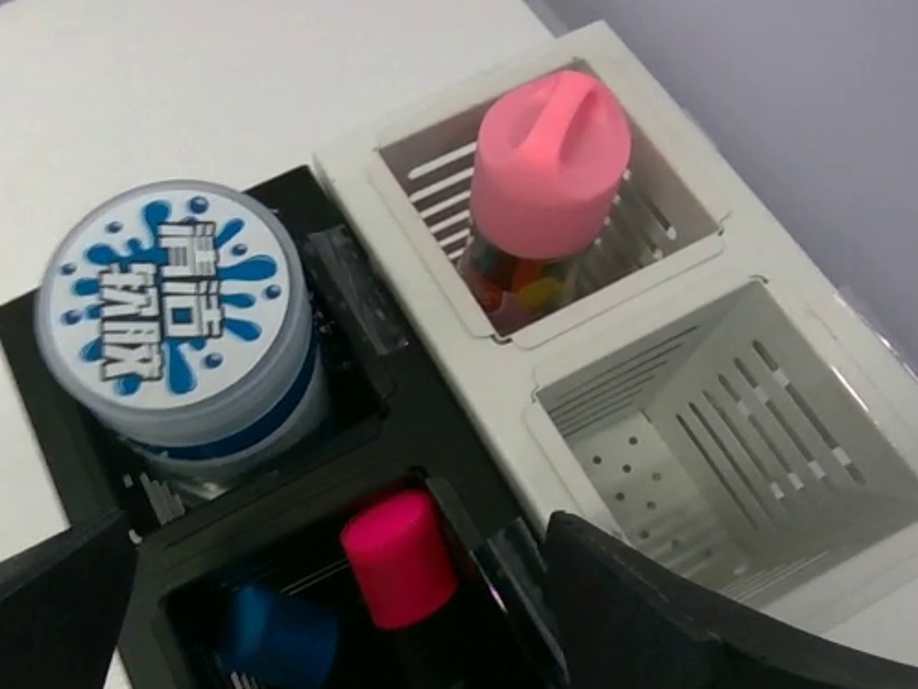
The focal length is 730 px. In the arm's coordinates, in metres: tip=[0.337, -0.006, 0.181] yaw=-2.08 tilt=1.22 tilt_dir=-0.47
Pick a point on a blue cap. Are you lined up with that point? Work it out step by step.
Blue cap: at (279, 638)
Spot straight below the gripper: (360, 567)
Gap right in the picture ~ -0.027 m
Gap up in the picture ~ -0.016 m
Picture right, in the arm's axes = (cos(yaw), sin(yaw)) = (cos(-2.08), sin(-2.08)) = (-0.487, -0.873)
Picture up, in the arm's axes = (-sin(yaw), cos(yaw)) = (0.873, -0.487)
Move = gap right * picture right + gap up * picture up = -0.027 * (-0.487, -0.873) + (-0.016) * (0.873, -0.487) = (-0.001, 0.031) m
Goal = tip + move = (0.337, -0.006) + (-0.001, 0.031) = (0.336, 0.025) m
Distance to move = sqrt((-0.001)**2 + 0.031**2) = 0.031 m
Lined up (within 0.02 m)? 0.031 >= 0.02, so no
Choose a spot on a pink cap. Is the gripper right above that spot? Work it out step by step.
Pink cap: at (399, 560)
Spot straight below the gripper: (360, 567)
Gap right in the picture ~ 0.010 m
Gap up in the picture ~ 0.002 m
Picture right, in the arm's axes = (cos(yaw), sin(yaw)) = (cos(-2.08), sin(-2.08)) = (-0.487, -0.873)
Picture up, in the arm's axes = (-sin(yaw), cos(yaw)) = (0.873, -0.487)
Move = gap right * picture right + gap up * picture up = 0.010 * (-0.487, -0.873) + 0.002 * (0.873, -0.487) = (-0.003, -0.010) m
Goal = tip + move = (0.337, -0.006) + (-0.003, -0.010) = (0.334, -0.016) m
Distance to move = sqrt((-0.003)**2 + (-0.010)**2) = 0.010 m
Lined up (within 0.02 m)? 0.010 < 0.02, so yes
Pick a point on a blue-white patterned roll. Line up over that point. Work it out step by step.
Blue-white patterned roll: at (174, 305)
Spot straight below the gripper: (360, 567)
Gap right in the picture ~ -0.039 m
Gap up in the picture ~ 0.053 m
Picture right, in the arm's axes = (cos(yaw), sin(yaw)) = (cos(-2.08), sin(-2.08)) = (-0.487, -0.873)
Picture up, in the arm's axes = (-sin(yaw), cos(yaw)) = (0.873, -0.487)
Move = gap right * picture right + gap up * picture up = -0.039 * (-0.487, -0.873) + 0.053 * (0.873, -0.487) = (0.065, 0.008) m
Goal = tip + move = (0.337, -0.006) + (0.065, 0.008) = (0.402, 0.002) m
Distance to move = sqrt(0.065**2 + 0.008**2) = 0.065 m
Lined up before the move (within 0.02 m)? 0.065 >= 0.02, so no
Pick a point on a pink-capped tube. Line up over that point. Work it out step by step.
Pink-capped tube: at (553, 156)
Spot straight below the gripper: (360, 567)
Gap right in the picture ~ 0.052 m
Gap up in the picture ~ 0.099 m
Picture right, in the arm's axes = (cos(yaw), sin(yaw)) = (cos(-2.08), sin(-2.08)) = (-0.487, -0.873)
Picture up, in the arm's axes = (-sin(yaw), cos(yaw)) = (0.873, -0.487)
Move = gap right * picture right + gap up * picture up = 0.052 * (-0.487, -0.873) + 0.099 * (0.873, -0.487) = (0.061, -0.094) m
Goal = tip + move = (0.337, -0.006) + (0.061, -0.094) = (0.398, -0.100) m
Distance to move = sqrt(0.061**2 + (-0.094)**2) = 0.112 m
Lined up before the move (within 0.02 m)? 0.112 >= 0.02, so no
